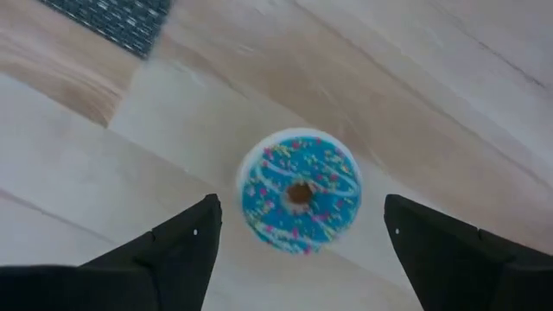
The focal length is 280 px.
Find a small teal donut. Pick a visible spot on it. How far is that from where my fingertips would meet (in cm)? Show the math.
Where the fingertips would meet: at (304, 205), depth ≈ 10.9 cm
Small teal donut: at (295, 159), depth ≈ 9.8 cm
Ahead = object depth - fingertip depth = 9.8 - 10.9 = -1.1 cm
Right of the fingertips ≈ -0.4 cm
Down from the fingertips ≈ -1.8 cm
Straight-line distance = sqrt(ahead^2 + right^2 + down^2) = sqrt((-1.1)^2 + (-0.4)^2 + (-1.8)^2) = 2.1 cm
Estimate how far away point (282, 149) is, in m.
0.097
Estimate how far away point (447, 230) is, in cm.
7.4
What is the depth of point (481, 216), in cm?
13.1
